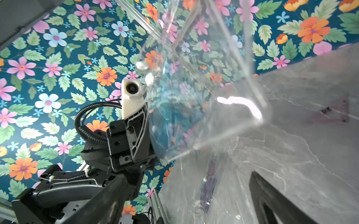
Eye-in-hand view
[request] Tell me how much farther the gripper must advance to line up with the purple ruler near x=210, y=186. Measure in cm.
[reply] 22.3
[request] Check whether the purple ruler near x=210, y=186 lies right of the TCP.
[reply] Yes.
[request] I'd like to know the vertical offset, gripper frame, from my fingers' line to the purple ruler near x=210, y=186. Measure in cm.
[reply] 34.3 down
